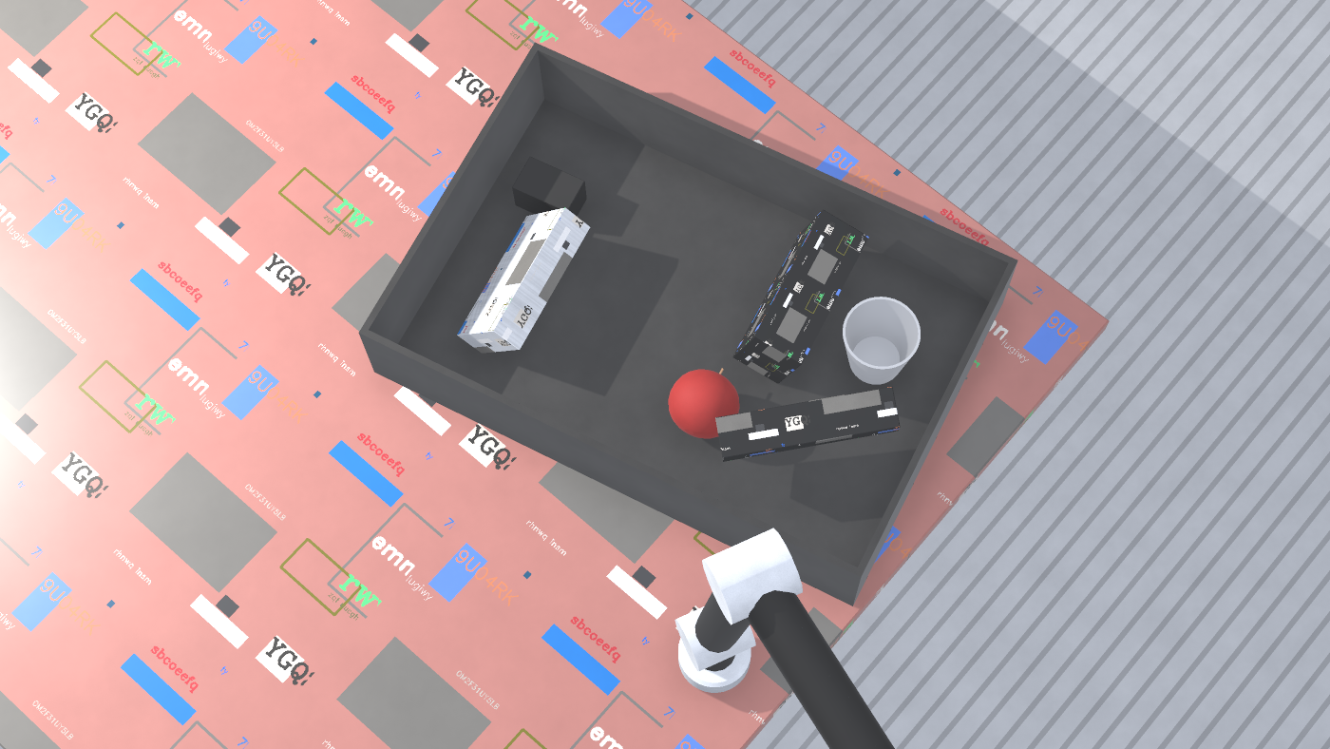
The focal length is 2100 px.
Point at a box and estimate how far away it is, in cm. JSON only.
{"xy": [523, 281], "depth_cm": 230.8}
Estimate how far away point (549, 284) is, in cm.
232.4
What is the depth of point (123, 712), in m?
2.244
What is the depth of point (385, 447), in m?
2.347
